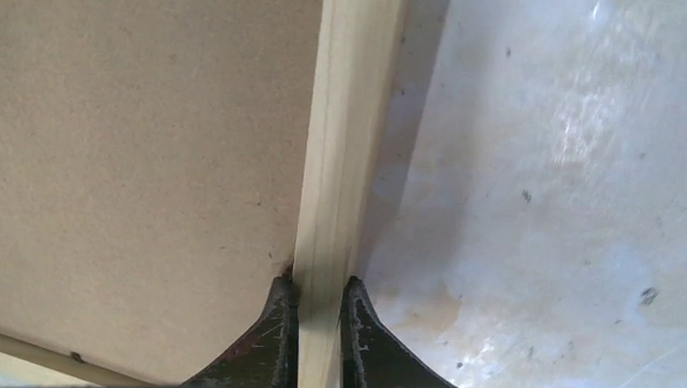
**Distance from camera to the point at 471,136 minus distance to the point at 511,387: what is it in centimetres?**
-3.8 centimetres

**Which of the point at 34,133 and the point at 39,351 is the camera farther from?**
The point at 39,351

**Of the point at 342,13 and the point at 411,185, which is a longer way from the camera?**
The point at 411,185

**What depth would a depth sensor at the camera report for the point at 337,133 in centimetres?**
11.9 centimetres

